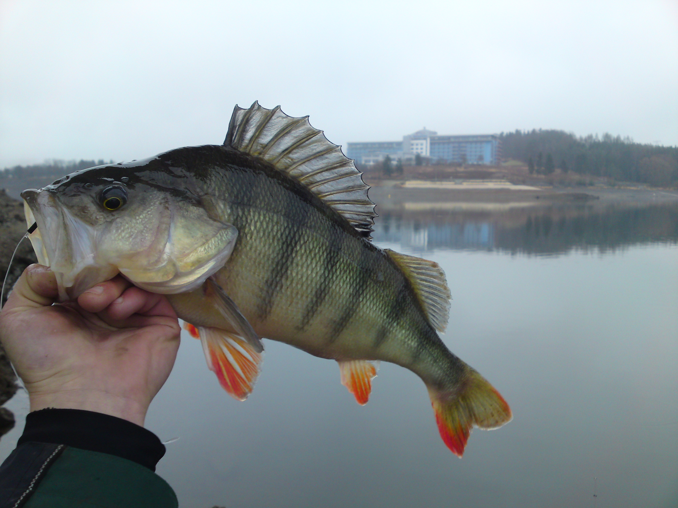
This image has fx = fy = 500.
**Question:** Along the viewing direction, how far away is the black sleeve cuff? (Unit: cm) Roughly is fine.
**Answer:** roughly 32 centimetres

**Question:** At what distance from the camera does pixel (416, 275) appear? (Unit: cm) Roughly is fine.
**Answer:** roughly 48 centimetres

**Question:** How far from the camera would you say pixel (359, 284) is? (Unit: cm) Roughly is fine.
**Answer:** roughly 43 centimetres

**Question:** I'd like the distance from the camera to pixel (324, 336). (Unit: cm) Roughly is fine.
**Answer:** roughly 43 centimetres

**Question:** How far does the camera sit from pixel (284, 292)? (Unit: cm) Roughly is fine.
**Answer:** roughly 40 centimetres

